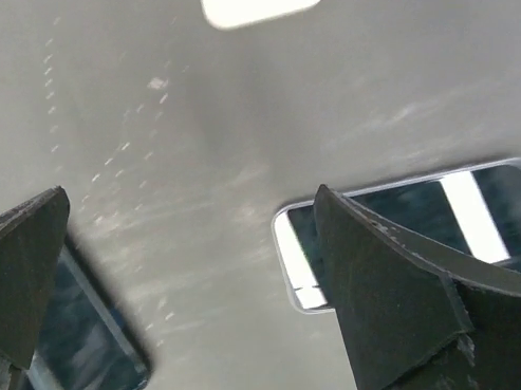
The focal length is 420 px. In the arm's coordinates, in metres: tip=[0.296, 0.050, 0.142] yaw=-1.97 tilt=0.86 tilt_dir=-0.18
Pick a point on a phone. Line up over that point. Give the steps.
Phone: at (478, 210)
Going straight down, the gripper lands at: (240, 164)
Offset right in the picture ≈ 0.139 m
Offset up in the picture ≈ -0.023 m
Picture right, in the arm's axes = (cos(yaw), sin(yaw)) = (cos(-1.97), sin(-1.97)) = (-0.389, -0.921)
Picture up, in the arm's axes = (-sin(yaw), cos(yaw)) = (0.921, -0.389)
Move = offset right × picture right + offset up × picture up = 0.139 × (-0.389, -0.921) + (-0.023) × (0.921, -0.389) = (-0.075, -0.119) m
New position = tip + move = (0.296, 0.050) + (-0.075, -0.119) = (0.221, -0.069) m
Length of the move = √((-0.075)² + (-0.119)²) = 0.141 m
Lined up already (within 0.02 m)? 0.141 ≥ 0.02, so no
